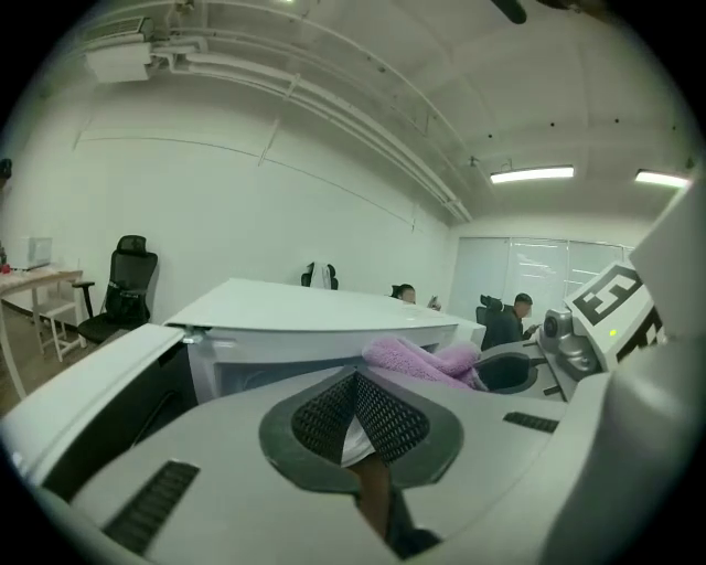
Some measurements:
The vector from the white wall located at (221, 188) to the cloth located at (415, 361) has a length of 200 centimetres.
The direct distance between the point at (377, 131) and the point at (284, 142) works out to 106 centimetres.
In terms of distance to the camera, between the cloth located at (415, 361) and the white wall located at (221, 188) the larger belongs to the white wall.
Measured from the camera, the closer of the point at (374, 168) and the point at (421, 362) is the point at (421, 362).
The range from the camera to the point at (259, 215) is 149 centimetres.
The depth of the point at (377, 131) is 146 centimetres.
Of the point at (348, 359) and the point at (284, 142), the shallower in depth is the point at (348, 359).
